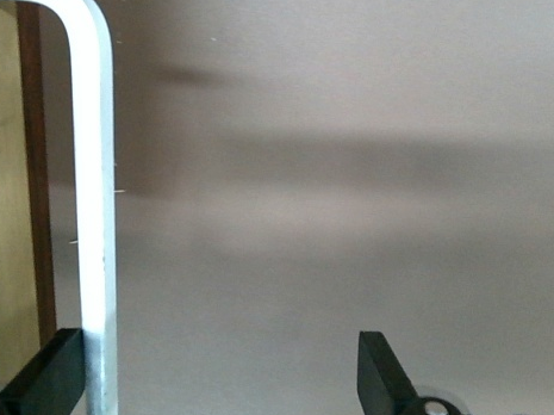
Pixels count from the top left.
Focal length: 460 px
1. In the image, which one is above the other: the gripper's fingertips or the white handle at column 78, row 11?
the white handle at column 78, row 11
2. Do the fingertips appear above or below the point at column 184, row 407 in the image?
above
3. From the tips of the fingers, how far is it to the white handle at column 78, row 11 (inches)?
4.6 inches
